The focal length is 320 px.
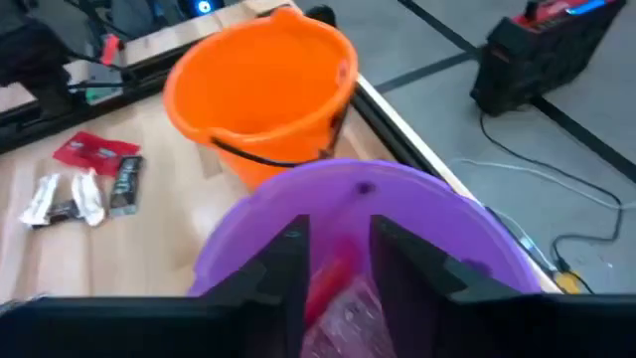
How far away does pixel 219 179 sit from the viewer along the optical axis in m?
0.387

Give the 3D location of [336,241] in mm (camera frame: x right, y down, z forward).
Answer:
(17, 53, 270)

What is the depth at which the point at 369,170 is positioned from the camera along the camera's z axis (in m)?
0.210

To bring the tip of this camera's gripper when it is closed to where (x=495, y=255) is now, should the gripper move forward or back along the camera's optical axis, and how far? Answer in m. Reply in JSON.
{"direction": "forward", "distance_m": 0.069}

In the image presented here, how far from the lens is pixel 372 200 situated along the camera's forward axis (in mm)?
230

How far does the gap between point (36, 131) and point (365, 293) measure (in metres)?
0.515

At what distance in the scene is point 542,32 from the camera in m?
1.167

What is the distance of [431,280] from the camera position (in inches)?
2.56

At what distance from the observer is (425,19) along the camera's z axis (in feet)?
6.589

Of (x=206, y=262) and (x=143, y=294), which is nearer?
(x=206, y=262)

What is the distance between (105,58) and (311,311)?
19.87 inches

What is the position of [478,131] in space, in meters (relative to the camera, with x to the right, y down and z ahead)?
(0.725, -0.203, 1.441)

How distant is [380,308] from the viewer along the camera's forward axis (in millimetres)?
264

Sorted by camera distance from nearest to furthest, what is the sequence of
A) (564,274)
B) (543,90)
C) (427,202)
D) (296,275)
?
(296,275) → (427,202) → (564,274) → (543,90)

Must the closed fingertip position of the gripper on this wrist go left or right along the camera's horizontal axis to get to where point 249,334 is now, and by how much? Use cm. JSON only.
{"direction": "left", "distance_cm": 1.8}

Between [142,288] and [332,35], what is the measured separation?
30.7cm

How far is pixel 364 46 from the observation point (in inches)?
75.53

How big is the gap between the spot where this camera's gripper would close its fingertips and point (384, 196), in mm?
120

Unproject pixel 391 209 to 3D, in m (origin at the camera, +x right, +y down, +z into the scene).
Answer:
(0.053, 0.023, 0.230)

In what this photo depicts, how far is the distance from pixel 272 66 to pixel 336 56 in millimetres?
85

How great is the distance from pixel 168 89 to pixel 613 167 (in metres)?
1.627

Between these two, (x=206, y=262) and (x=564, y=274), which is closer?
(x=206, y=262)

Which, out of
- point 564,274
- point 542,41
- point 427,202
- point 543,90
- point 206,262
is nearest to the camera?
point 206,262

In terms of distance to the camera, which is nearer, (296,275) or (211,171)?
(296,275)

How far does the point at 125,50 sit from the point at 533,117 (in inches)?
62.55

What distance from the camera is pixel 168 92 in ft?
0.905

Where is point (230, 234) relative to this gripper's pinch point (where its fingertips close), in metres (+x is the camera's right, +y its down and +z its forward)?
(-0.063, 0.016, 0.088)
